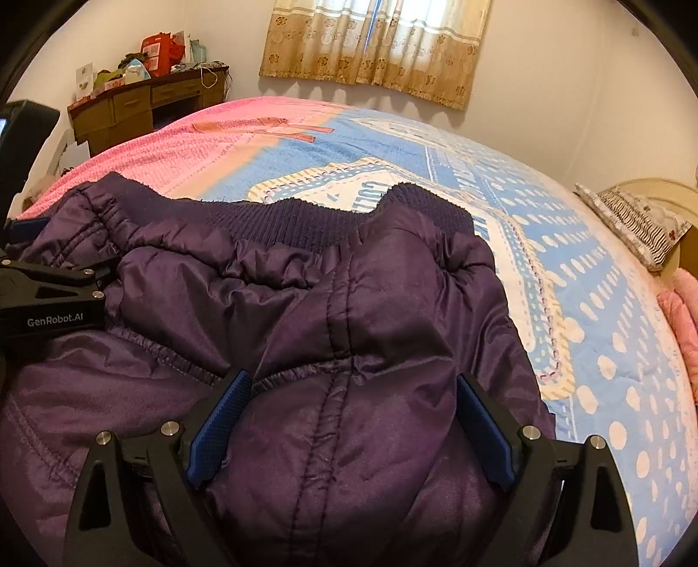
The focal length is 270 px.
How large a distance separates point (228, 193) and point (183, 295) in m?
0.197

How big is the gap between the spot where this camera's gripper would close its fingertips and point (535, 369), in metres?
0.142

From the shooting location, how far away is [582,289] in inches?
9.98

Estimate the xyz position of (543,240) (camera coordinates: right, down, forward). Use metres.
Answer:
(0.285, -0.090, 0.318)

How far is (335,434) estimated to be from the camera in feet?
0.236

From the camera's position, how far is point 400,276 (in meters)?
0.098

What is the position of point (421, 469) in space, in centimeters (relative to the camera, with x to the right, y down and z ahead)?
(2.1, 5.0, 6.6)

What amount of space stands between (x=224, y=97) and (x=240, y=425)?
2.405m

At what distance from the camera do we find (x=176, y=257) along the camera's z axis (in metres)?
0.112

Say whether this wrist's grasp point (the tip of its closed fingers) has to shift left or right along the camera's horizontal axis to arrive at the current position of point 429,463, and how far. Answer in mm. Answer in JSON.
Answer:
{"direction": "right", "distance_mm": 22}

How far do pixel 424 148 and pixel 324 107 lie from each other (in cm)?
47.7

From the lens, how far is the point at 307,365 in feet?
0.300

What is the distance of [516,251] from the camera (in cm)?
26.6

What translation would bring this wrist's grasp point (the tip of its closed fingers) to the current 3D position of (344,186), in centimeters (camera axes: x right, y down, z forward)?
(-1.0, -16.8, 16.1)

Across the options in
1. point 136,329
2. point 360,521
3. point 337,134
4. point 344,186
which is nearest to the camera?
point 360,521

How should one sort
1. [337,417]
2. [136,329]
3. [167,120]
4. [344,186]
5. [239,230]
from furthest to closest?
1. [167,120]
2. [344,186]
3. [239,230]
4. [136,329]
5. [337,417]

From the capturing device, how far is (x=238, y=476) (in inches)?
2.41

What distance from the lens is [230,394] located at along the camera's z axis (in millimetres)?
82

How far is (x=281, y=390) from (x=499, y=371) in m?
0.094

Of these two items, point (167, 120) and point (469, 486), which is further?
point (167, 120)

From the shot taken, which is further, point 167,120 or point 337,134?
point 167,120

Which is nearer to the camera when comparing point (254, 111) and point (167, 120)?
point (254, 111)

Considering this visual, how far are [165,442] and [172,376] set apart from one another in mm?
53

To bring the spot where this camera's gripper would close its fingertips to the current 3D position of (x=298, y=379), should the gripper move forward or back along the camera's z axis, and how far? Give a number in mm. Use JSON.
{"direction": "back", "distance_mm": 39}

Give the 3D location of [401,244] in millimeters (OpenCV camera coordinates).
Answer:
(20, -23, 107)

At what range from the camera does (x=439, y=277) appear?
11.2cm

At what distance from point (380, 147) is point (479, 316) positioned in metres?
0.434
